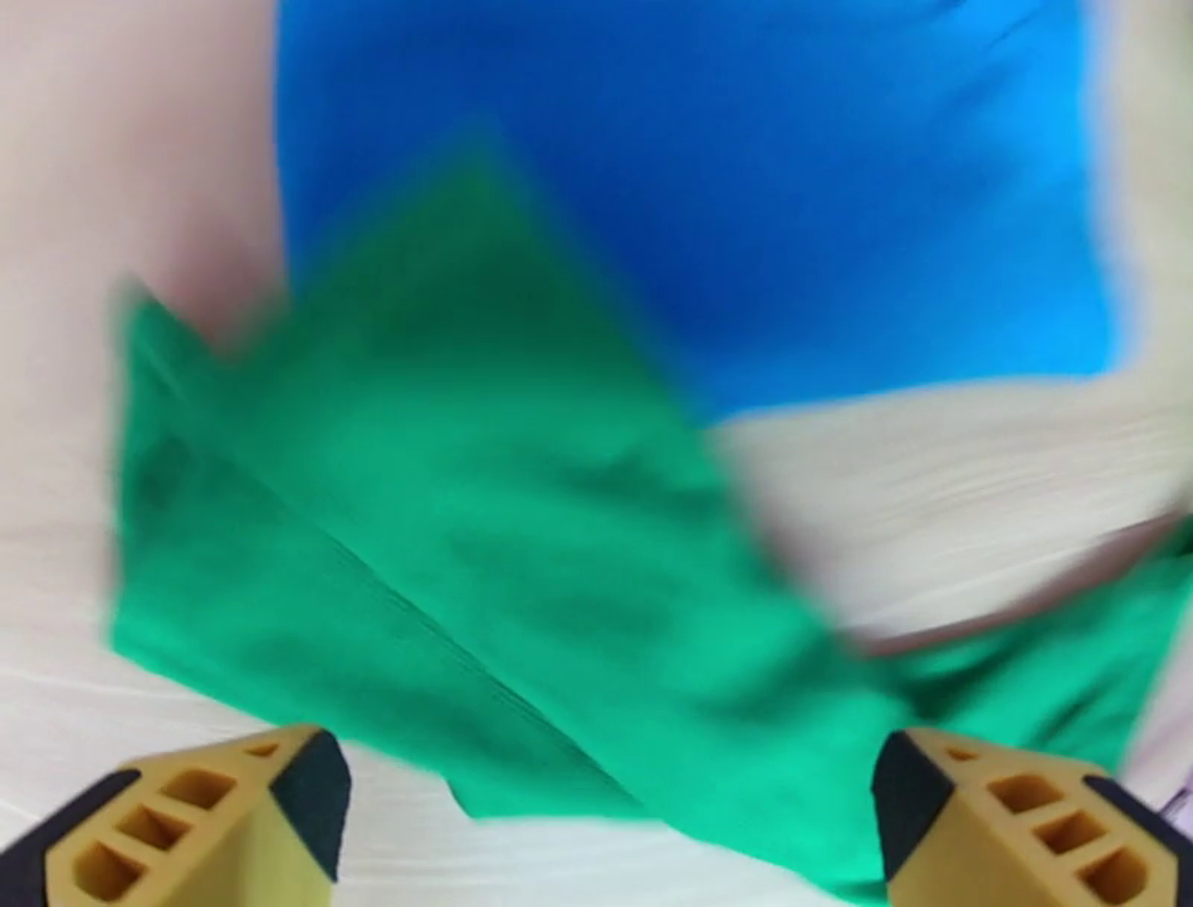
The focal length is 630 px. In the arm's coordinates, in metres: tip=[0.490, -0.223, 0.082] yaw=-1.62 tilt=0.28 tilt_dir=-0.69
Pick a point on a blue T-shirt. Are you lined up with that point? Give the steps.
Blue T-shirt: pixel (834, 193)
Spot straight below the gripper: (572, 615)
Gap right in the image ≈ 0.055 m
Gap up in the image ≈ 0.097 m
Image right, in the arm's axes = (cos(yaw), sin(yaw)) = (cos(-1.62), sin(-1.62)) = (-0.049, -0.999)
Image up, in the arm's axes = (-sin(yaw), cos(yaw)) = (0.999, -0.049)
Move = gap right × image right + gap up × image up = 0.055 × (-0.049, -0.999) + 0.097 × (0.999, -0.049) = (0.094, -0.060) m
Target = tip + move = (0.490, -0.223) + (0.094, -0.060) = (0.584, -0.283) m
Distance to move = √(0.094² + (-0.060)²) = 0.112 m
Lined up (within 0.02 m)? 0.112 ≥ 0.02, so no
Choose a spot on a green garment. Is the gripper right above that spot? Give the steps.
Green garment: pixel (445, 419)
Spot straight below the gripper: (572, 615)
Gap right in the image ≈ -0.025 m
Gap up in the image ≈ 0.049 m
Image right, in the arm's axes = (cos(yaw), sin(yaw)) = (cos(-1.62), sin(-1.62)) = (-0.049, -0.999)
Image up, in the arm's axes = (-sin(yaw), cos(yaw)) = (0.999, -0.049)
Move = gap right × image right + gap up × image up = -0.025 × (-0.049, -0.999) + 0.049 × (0.999, -0.049) = (0.050, 0.023) m
Target = tip + move = (0.490, -0.223) + (0.050, 0.023) = (0.540, -0.200) m
Distance to move = √(0.050² + 0.023²) = 0.055 m
Lined up (within 0.02 m)? 0.055 ≥ 0.02, so no
